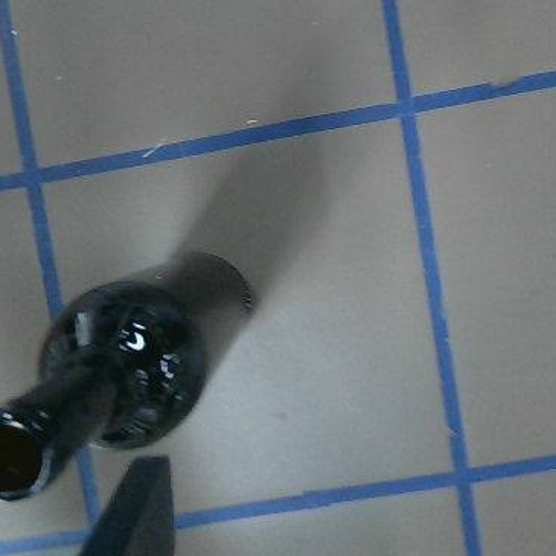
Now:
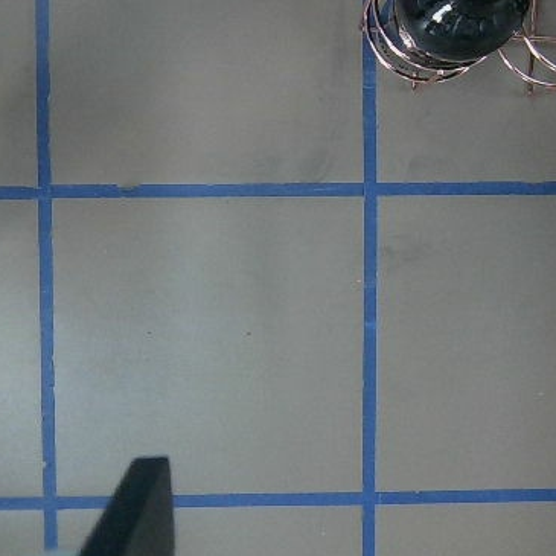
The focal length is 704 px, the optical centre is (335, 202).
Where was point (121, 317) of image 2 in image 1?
[518, 242]
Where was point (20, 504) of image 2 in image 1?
[429, 482]
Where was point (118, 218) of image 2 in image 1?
[497, 123]
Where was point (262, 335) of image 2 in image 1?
out of view
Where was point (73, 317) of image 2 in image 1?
[461, 251]
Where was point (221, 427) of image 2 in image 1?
out of view
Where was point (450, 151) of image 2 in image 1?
out of view
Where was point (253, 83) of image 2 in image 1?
out of view
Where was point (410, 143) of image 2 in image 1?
out of view
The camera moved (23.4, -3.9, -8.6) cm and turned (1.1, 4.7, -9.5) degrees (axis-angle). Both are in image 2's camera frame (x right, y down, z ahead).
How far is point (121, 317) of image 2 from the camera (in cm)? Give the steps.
Same point in image 1: (518, 242)
Lens distortion: small
With the camera's turn undone = (518, 242) rotated by (-1.1, -4.7, 9.5) degrees = (448, 279)
Parallax in x = 448 - 121 = 327 px
Pixels from centre = 448 - 335 = 113 px
Depth = (focal length * move right - pixels from centre * move ahead) / parallax = (704 * 23.4 - 113 * (-8.6)) / 327 = (16473.6 - (-971.8)) / 327 = 17445.4 / 327 = 53.3 cm
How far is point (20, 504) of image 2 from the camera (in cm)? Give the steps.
Same point in image 1: (429, 482)
Lens distortion: small
With the camera's turn undone = (429, 482) rotated by (-1.1, -4.7, 9.5) degrees = (323, 503)
Parallax in x = 323 - 20 = 303 px
Pixels from centre = 323 - 335 = -12 px
Depth = (focal length * move right - pixels from centre * move ahead) / parallax = (704 * 23.4 - (-12) * (-8.6)) / 303 = (16473.6 - 103.2) / 303 = 16370.4 / 303 = 54.0 cm
